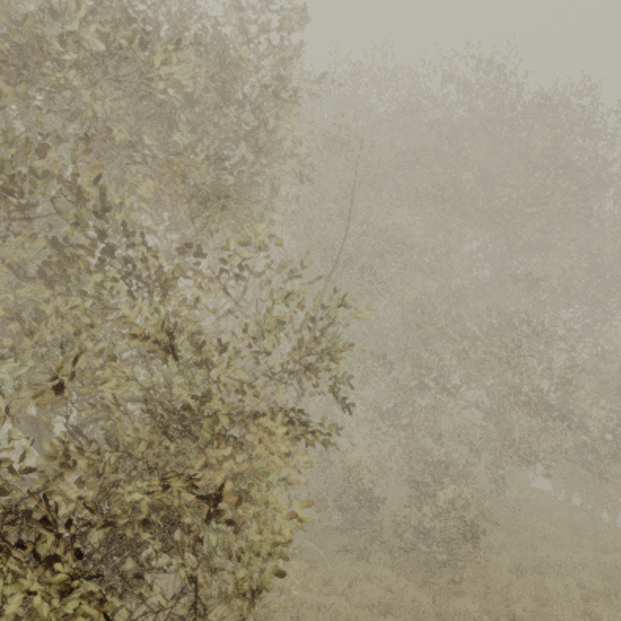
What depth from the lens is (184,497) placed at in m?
4.37

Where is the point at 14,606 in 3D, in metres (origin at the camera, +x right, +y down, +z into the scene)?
(-1.64, 1.62, 2.88)

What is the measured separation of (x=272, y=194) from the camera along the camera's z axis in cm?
949

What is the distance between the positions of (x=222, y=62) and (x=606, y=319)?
1809 cm

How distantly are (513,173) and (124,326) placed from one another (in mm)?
13637

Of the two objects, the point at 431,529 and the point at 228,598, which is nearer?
the point at 228,598

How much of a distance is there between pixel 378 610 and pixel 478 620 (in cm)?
216

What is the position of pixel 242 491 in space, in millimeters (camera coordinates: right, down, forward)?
(-751, 1943, 5669)

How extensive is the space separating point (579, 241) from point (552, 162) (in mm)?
4751

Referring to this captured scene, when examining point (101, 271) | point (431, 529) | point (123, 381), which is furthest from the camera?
point (431, 529)

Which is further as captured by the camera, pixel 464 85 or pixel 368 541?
pixel 464 85

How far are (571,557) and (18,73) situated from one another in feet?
54.6

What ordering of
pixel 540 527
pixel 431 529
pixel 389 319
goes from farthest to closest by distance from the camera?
pixel 389 319
pixel 540 527
pixel 431 529

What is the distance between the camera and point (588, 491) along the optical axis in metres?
19.5

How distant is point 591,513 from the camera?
60.5 ft

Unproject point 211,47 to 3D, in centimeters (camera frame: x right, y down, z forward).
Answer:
(-165, -439, 795)

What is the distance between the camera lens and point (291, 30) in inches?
297

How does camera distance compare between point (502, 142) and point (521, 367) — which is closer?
point (521, 367)

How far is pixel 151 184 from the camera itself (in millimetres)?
5745

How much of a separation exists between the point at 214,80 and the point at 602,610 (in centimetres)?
1409

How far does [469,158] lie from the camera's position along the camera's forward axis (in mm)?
15482

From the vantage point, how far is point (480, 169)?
1568cm

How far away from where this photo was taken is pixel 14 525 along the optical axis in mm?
3784
